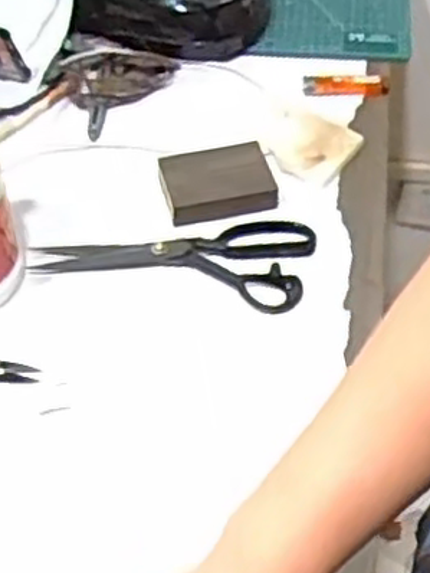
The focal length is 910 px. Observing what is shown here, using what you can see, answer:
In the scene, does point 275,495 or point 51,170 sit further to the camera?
point 51,170

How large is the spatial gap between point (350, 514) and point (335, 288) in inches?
17.23

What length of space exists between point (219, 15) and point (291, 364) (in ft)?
1.767

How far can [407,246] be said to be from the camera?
159.0 cm

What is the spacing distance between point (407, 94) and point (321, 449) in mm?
1097

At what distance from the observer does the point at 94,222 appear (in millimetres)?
908

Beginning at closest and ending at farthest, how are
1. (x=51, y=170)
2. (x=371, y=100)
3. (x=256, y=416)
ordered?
1. (x=256, y=416)
2. (x=51, y=170)
3. (x=371, y=100)

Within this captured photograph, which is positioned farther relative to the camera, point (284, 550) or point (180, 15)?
point (180, 15)

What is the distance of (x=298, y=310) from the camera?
81.1 cm

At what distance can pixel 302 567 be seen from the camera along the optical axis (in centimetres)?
40.0

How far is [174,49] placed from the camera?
3.622ft

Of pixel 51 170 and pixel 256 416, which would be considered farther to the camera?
pixel 51 170

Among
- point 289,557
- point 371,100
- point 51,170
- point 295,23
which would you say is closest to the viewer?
point 289,557

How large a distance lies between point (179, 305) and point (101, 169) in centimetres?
21.7

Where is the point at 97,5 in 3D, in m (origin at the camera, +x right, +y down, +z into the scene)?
(-0.141, -0.330, 1.111)

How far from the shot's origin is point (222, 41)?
1127 mm

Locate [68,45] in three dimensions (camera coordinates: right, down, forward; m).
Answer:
(-0.177, -0.286, 1.116)

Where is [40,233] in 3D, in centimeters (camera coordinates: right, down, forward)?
(-17.4, -5.2, 90.6)

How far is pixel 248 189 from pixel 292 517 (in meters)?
0.535

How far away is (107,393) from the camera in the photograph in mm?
751

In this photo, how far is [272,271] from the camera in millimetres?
836

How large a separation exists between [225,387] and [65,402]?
13.3cm

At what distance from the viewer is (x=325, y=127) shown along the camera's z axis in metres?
0.993
